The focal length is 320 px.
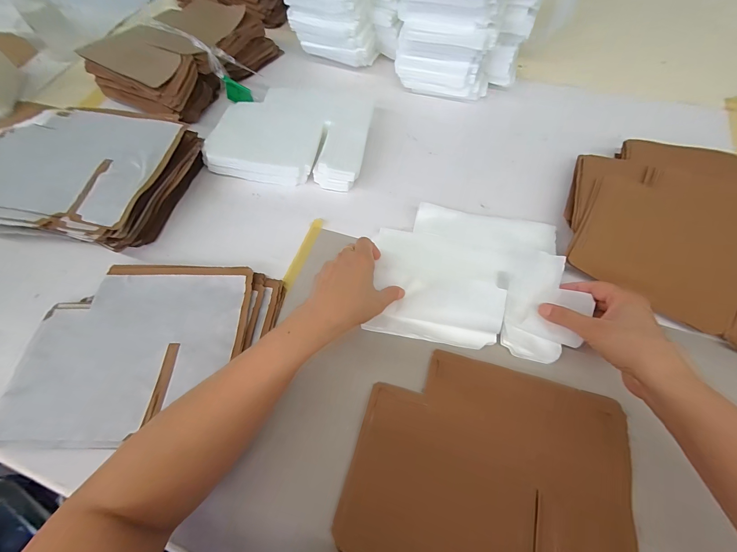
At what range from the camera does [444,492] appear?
0.296 metres

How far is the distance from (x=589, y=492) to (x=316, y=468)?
0.255 meters

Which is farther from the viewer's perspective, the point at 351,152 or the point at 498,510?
the point at 351,152

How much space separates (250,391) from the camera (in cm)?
25.6

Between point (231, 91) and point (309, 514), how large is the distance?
2.103ft

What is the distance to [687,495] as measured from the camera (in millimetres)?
304

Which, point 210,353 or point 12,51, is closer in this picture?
point 210,353

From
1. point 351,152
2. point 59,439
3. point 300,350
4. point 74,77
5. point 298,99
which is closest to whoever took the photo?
point 300,350

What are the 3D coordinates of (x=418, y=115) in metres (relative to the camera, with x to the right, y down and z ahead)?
(0.085, -0.272, 0.534)

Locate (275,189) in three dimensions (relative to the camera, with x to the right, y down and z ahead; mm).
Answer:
(-140, -130, 474)

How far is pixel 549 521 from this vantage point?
277mm

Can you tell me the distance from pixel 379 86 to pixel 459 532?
0.653m

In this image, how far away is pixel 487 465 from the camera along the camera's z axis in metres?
0.303

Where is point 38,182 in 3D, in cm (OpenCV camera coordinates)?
(-51.3, -14.6, 49.2)

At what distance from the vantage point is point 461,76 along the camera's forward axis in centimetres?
52.3

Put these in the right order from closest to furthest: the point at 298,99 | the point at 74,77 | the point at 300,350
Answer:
the point at 300,350 < the point at 298,99 < the point at 74,77

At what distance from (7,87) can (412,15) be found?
2.561 feet

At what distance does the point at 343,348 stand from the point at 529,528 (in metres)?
0.235

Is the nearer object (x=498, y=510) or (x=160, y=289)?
(x=498, y=510)

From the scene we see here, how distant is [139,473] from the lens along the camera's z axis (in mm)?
222

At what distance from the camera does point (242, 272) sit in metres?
0.390

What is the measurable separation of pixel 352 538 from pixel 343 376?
0.141 metres

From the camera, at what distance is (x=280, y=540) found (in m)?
0.293
